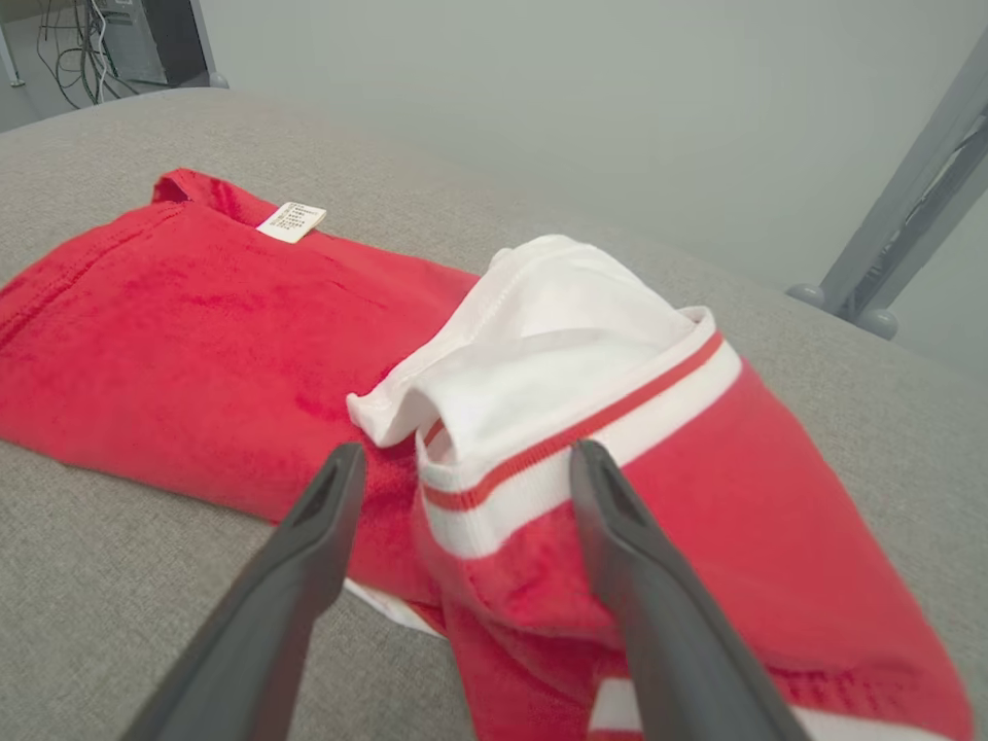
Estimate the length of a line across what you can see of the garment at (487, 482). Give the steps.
Real size ≈ 13.0 cm
Endpoints: (411, 607), (620, 266)
Size in the image = √((620 - 411)² + (607 - 266)²) = 400 px
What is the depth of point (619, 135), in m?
0.564
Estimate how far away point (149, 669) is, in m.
0.153
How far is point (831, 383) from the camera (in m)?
0.252
